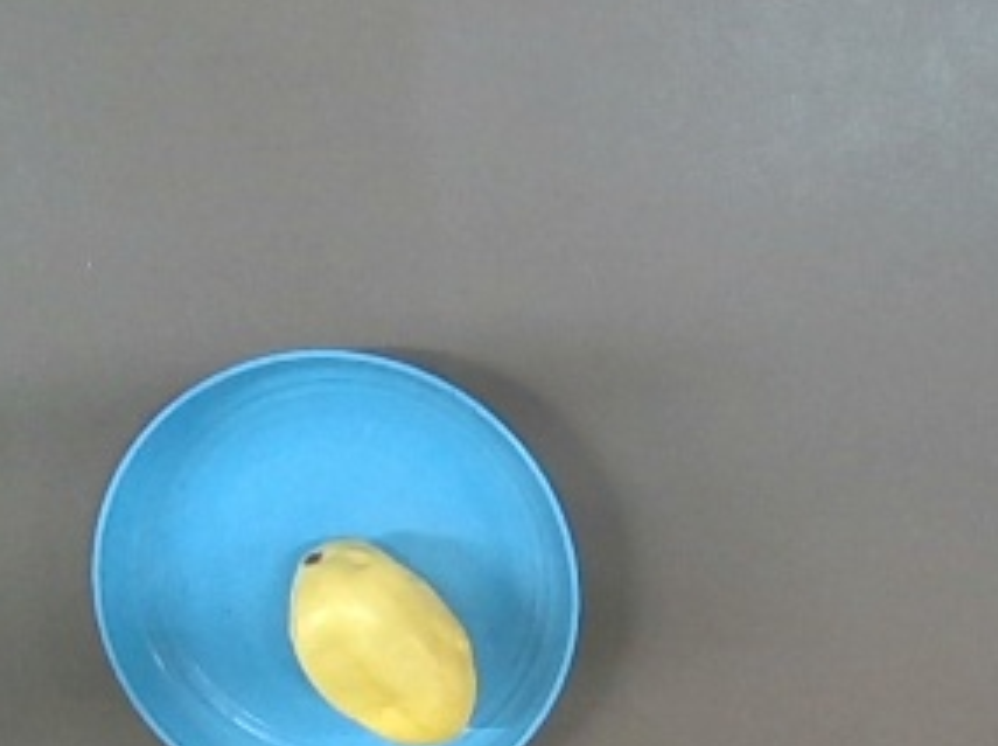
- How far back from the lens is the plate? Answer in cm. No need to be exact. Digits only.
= 57
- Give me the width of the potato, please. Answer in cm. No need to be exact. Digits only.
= 6
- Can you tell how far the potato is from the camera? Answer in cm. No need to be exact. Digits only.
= 52
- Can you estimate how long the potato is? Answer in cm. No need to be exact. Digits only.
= 9
